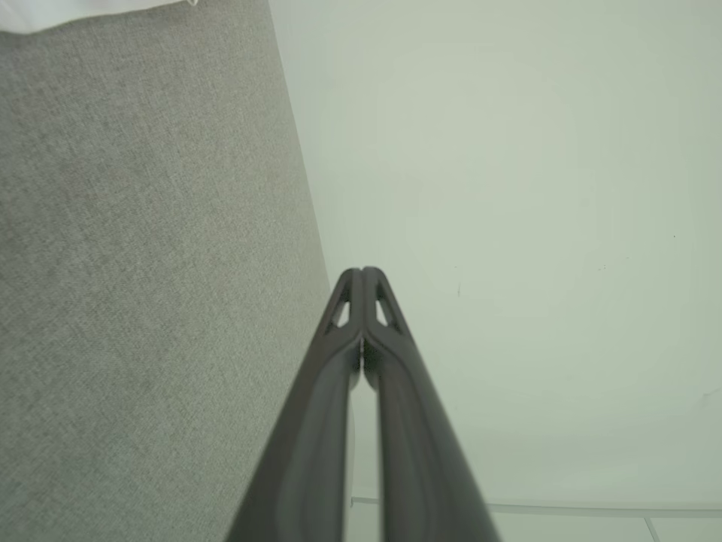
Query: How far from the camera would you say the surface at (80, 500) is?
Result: Somewhere near 15.0 centimeters.
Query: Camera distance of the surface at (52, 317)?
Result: The depth is 13.5 centimeters.
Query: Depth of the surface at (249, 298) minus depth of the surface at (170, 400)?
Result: My estimate is 9.2 centimeters.
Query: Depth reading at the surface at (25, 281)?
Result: It's about 12.6 centimeters away.
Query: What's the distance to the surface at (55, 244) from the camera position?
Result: 13.7 centimeters or so.
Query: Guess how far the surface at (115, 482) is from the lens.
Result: It's 16.5 centimeters away.
